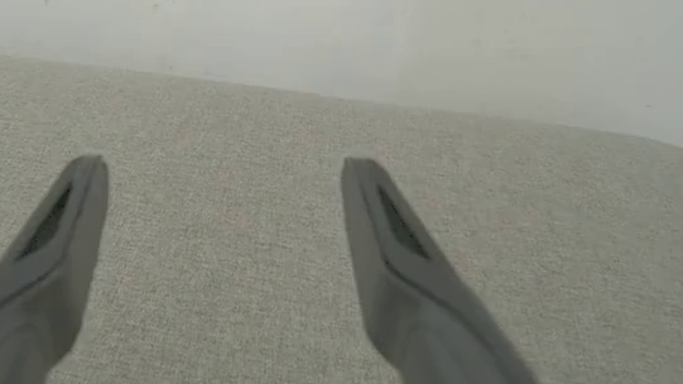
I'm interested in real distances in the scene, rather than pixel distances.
Operator: How distant is the point at x=0, y=321 from the point at x=10, y=220? Roughly is fine.
Robot: ~24 cm
Operator: Estimate the distance that separates the point at x=56, y=317 and the point at x=615, y=255. Roughly is fine.
Robot: The distance is about 33 cm.
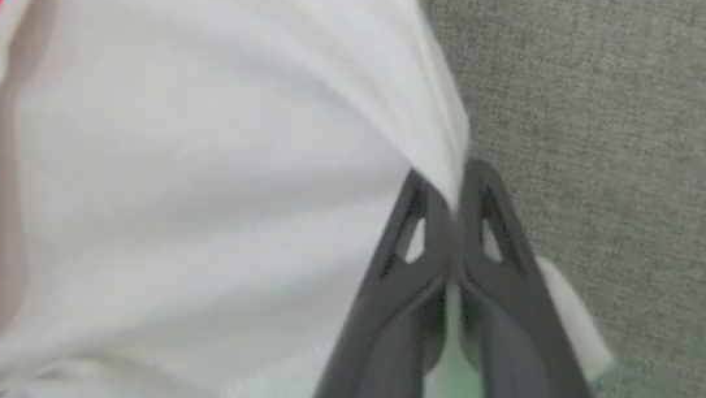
Operator: How distant is the point at x=213, y=134 from the point at x=74, y=128? Roughly is fine.
Robot: ~3 cm
Operator: Estimate the distance that separates the point at x=555, y=390 and the point at x=133, y=285. Roughly is fine.
Robot: The distance is about 10 cm.
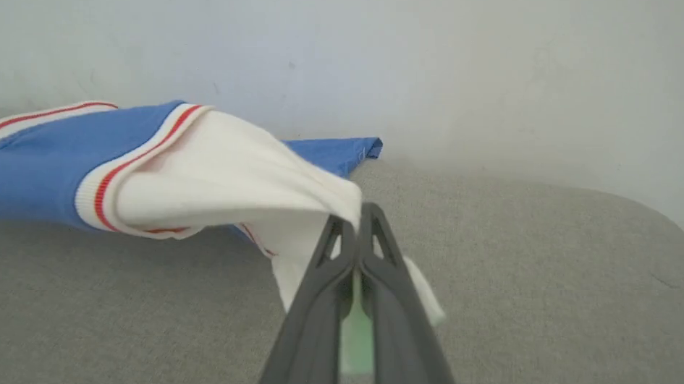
Operator: How distant is the point at x=311, y=111 from the point at x=186, y=318? Roughly is fine.
Robot: ~32 cm
Operator: Estimate the distance that separates the point at x=614, y=145 and the point at x=179, y=291. Roughly is fine.
Robot: The distance is about 51 cm.
